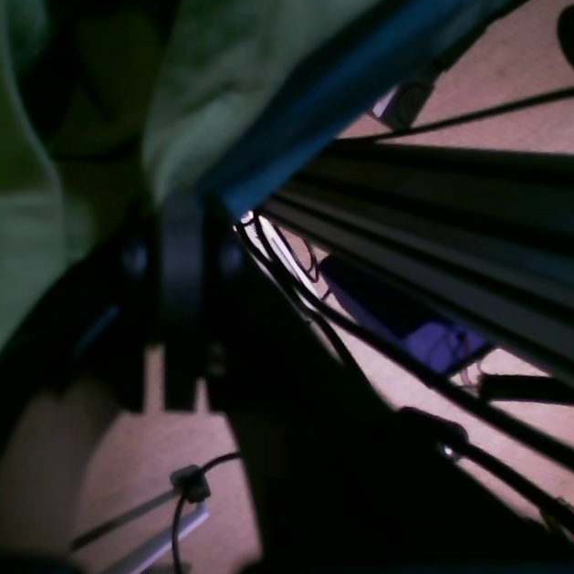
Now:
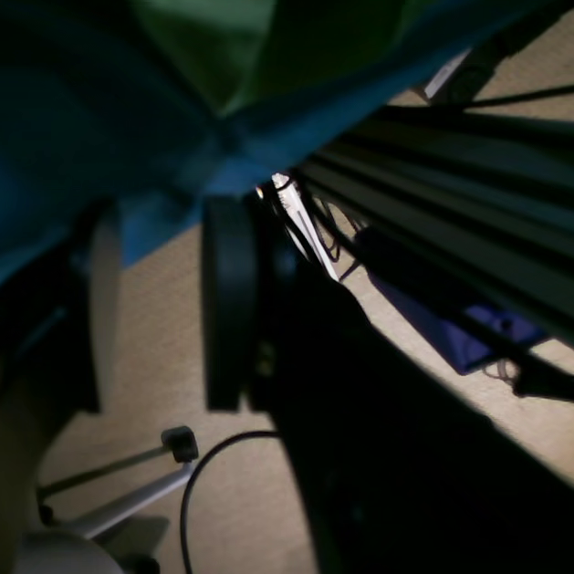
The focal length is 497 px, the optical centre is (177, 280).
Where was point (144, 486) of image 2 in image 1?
[159, 534]
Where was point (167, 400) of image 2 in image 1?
[171, 441]
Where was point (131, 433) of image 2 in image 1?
[140, 480]
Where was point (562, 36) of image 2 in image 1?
[492, 45]
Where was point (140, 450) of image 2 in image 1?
[151, 496]
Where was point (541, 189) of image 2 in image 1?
[462, 216]
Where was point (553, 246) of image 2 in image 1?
[477, 268]
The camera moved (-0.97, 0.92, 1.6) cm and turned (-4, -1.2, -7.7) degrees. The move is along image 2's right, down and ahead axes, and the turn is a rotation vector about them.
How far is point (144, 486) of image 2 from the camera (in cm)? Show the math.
Match in image 1: (159, 534)
Lens distortion: small
With the camera's turn undone = (159, 534) rotated by (4, 1.2, 7.7) degrees = (139, 488)
Parallax in x = 139 - 144 = -5 px, too small to triangulate
Depth by eye ≈ 109.4 cm
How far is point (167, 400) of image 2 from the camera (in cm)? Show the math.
Match in image 1: (171, 441)
Lens distortion: small
With the camera's turn undone = (171, 441) rotated by (4, 1.2, 7.7) degrees = (163, 402)
Parallax in x = 163 - 167 = -4 px, too small to triangulate
Depth by eye ≈ 103.7 cm
